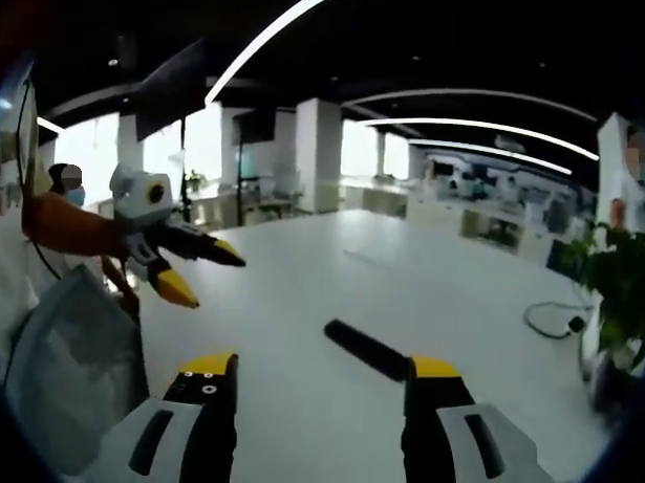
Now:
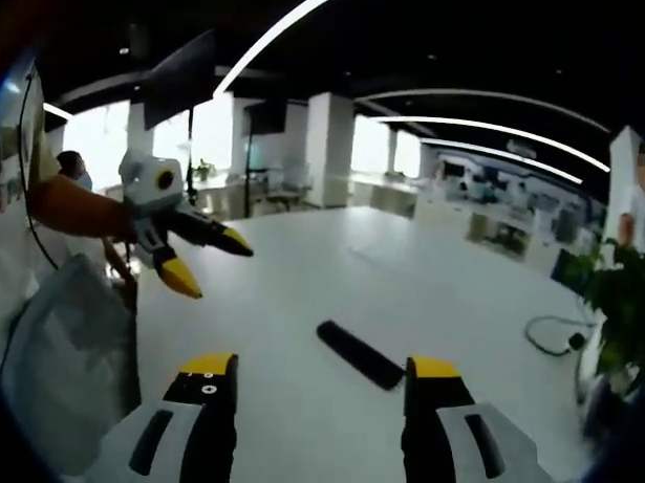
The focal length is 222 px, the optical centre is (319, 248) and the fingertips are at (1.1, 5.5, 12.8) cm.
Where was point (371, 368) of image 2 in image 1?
[380, 361]
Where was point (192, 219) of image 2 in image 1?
[183, 232]
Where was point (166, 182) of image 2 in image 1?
[156, 196]
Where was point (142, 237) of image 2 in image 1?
[135, 251]
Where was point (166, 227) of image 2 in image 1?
[156, 243]
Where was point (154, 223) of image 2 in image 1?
[146, 238]
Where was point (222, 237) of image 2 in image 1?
[214, 248]
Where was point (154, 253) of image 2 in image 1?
[149, 265]
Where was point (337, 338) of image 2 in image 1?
[344, 335]
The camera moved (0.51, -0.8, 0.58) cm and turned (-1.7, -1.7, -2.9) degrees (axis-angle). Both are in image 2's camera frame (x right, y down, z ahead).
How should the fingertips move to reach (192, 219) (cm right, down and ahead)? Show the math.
Same point in image 1: (183, 232)
Lens distortion: too large to triangulate
Depth by eye ≈ 25.0 cm
Right of the camera ≈ -16.3 cm
Down from the camera ≈ -3.8 cm
From the fingertips = (right, down, depth) - fingertips = (-16.3, -3.8, 25.0) - (1.1, 5.5, 12.8) = (-17.4, -9.3, 12.2) cm
Between the fingers? no
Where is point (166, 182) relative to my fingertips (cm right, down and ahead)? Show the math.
Same point in image 1: (156, 196)
Lens distortion: too large to triangulate
Depth by eye ≈ 20.8 cm
Right of the camera ≈ -18.1 cm
Down from the camera ≈ -7.8 cm
From the fingertips = (right, down, depth) - fingertips = (-18.1, -7.8, 20.8) - (1.1, 5.5, 12.8) = (-19.2, -13.3, 8.0) cm
Between the fingers? no
